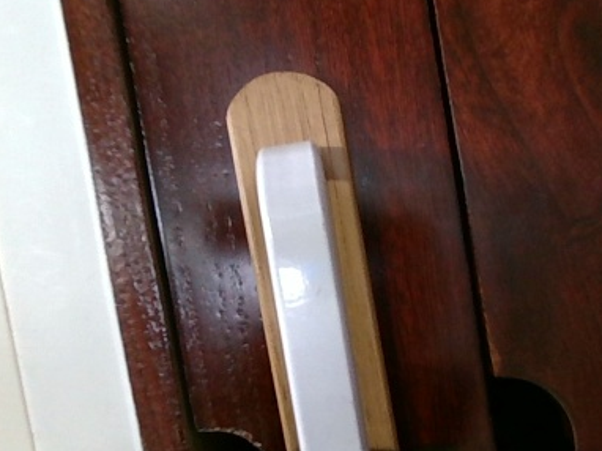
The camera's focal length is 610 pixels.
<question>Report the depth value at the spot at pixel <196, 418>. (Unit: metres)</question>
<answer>approx. 0.164 metres</answer>
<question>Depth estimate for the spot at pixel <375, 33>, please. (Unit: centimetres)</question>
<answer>approx. 15.9 centimetres</answer>
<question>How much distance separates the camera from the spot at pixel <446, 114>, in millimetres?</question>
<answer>approx. 159 millimetres</answer>
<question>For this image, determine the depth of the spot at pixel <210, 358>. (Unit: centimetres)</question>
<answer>approx. 16.3 centimetres</answer>
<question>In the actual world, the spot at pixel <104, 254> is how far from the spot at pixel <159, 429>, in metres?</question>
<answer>approx. 0.048 metres</answer>
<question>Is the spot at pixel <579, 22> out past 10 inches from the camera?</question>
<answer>nope</answer>
